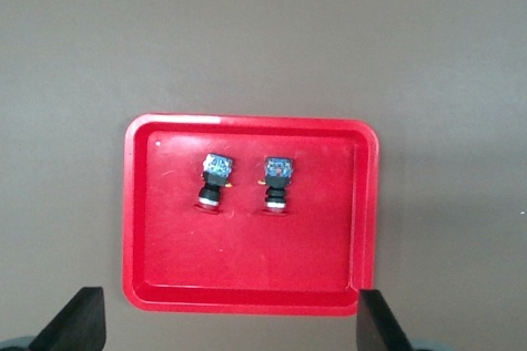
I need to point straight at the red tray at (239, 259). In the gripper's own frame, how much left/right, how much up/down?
left 1.8 centimetres and down 12.4 centimetres
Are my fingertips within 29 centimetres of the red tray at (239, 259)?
no
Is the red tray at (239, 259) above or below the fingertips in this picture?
above
